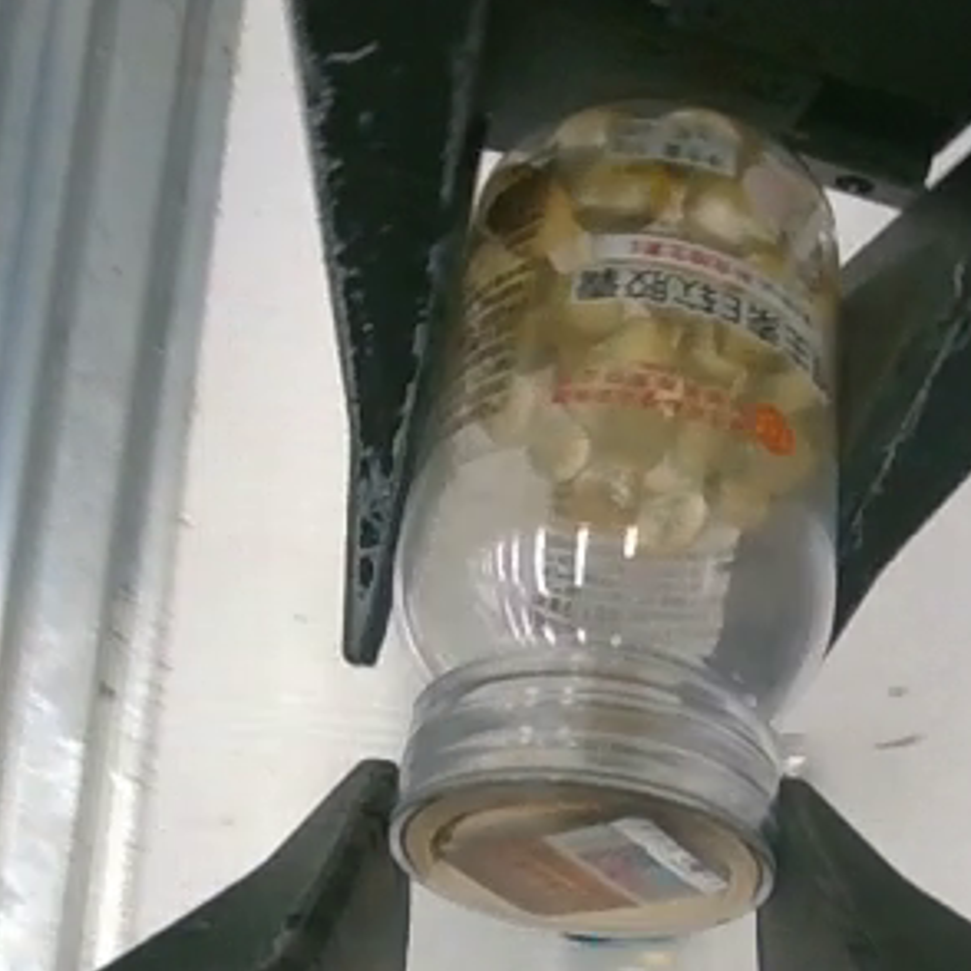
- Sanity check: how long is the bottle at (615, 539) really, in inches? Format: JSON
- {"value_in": 3.8}
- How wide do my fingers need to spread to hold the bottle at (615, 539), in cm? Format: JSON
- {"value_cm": 4.8}
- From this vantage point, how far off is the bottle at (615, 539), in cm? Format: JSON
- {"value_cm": 12.9}
